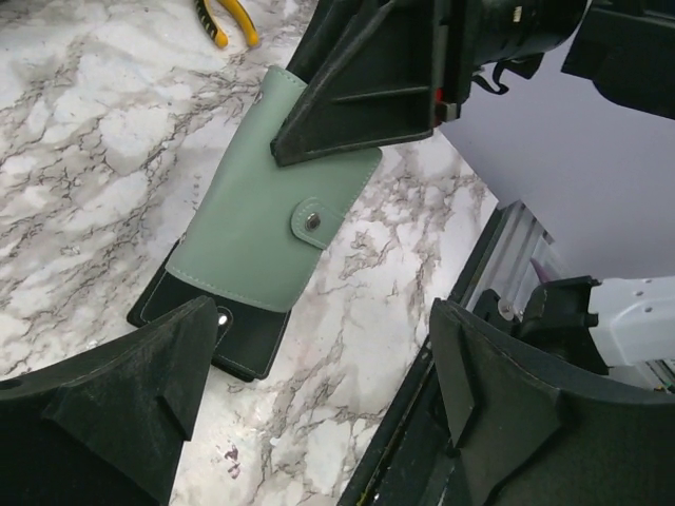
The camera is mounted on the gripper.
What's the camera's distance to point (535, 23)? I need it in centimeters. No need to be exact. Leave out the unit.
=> 22
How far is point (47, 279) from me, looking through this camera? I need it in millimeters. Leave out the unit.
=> 272
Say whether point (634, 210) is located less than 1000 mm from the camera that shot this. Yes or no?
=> Yes.
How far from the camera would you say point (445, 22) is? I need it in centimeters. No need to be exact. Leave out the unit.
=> 19
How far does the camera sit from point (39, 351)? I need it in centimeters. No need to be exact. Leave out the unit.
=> 26
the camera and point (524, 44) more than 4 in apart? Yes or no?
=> Yes.
